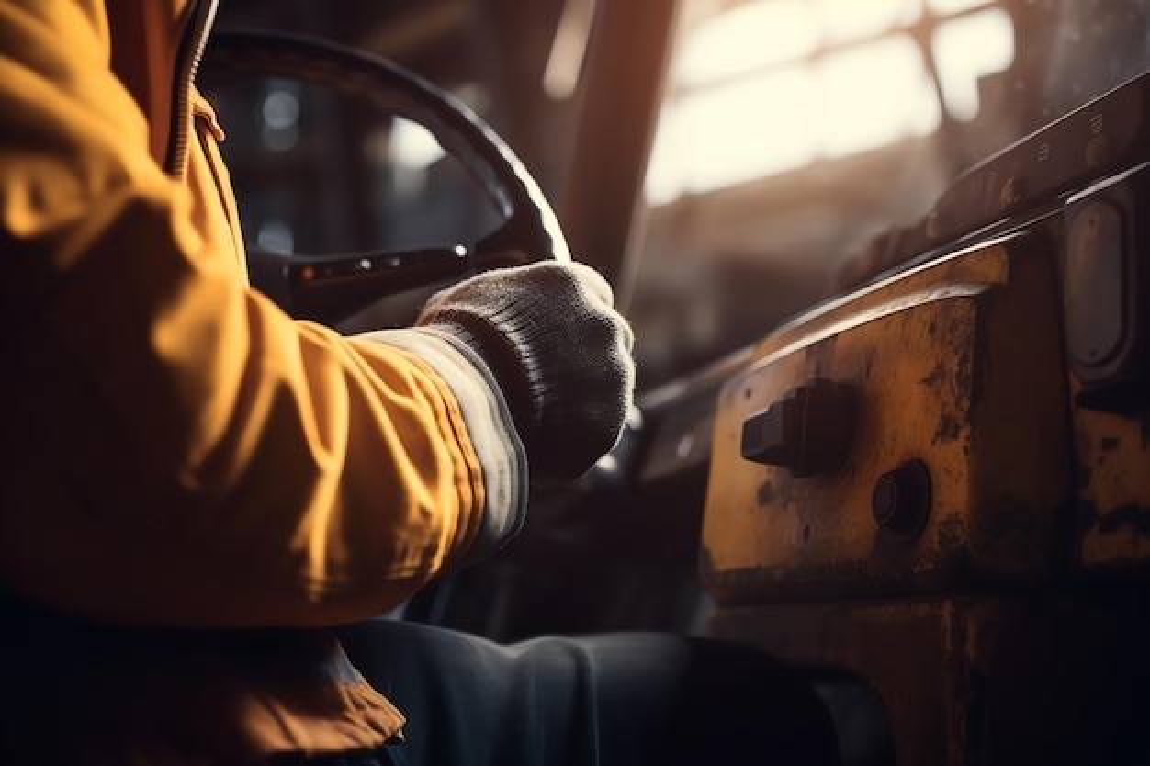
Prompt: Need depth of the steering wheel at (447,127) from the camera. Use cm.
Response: about 103.0 cm

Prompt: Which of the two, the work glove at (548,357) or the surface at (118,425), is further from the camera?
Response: the work glove at (548,357)

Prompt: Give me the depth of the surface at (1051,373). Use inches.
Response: about 29.2 in

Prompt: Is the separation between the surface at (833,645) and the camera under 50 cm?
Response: no

